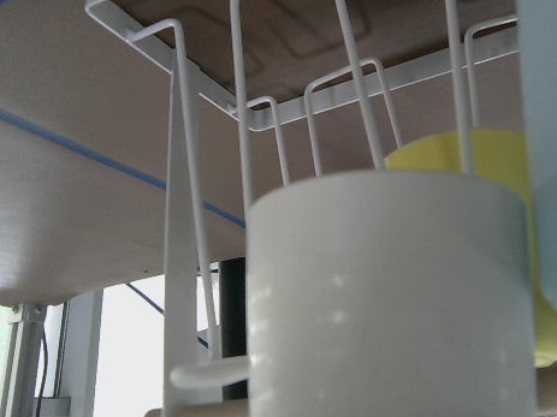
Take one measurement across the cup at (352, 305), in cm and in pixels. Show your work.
Actual span: about 5.7 cm
Edges: (248, 305), (529, 305)
Apparent span = 529 - 248 = 281 px
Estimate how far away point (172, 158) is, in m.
0.253
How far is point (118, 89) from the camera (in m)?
0.305
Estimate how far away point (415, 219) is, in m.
0.100
